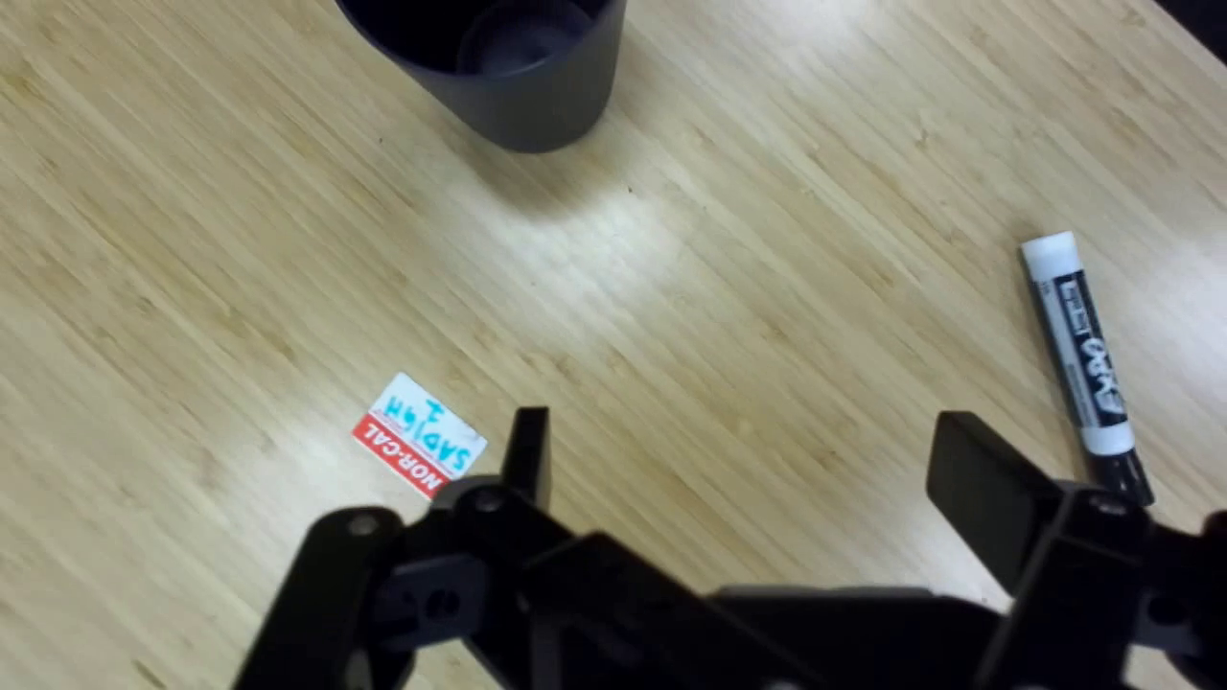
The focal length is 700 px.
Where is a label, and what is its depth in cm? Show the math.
Position in the image: (410, 429)
Edge pixels: (394, 470), (445, 406)
Apparent span = √((445 - 394)² + (470 - 406)²) = 82 px
True span ≈ 3.7 cm
Distance from the camera = focal length × true span / apparent span = 700 × 3.7 / 82 = 31.6 cm
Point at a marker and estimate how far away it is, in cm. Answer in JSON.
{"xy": [1050, 252], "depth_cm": 28.2}
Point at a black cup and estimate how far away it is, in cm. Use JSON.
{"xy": [521, 106], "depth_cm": 23.4}
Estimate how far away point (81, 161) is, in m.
0.318
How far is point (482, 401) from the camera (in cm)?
31.3
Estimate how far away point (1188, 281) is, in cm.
29.5
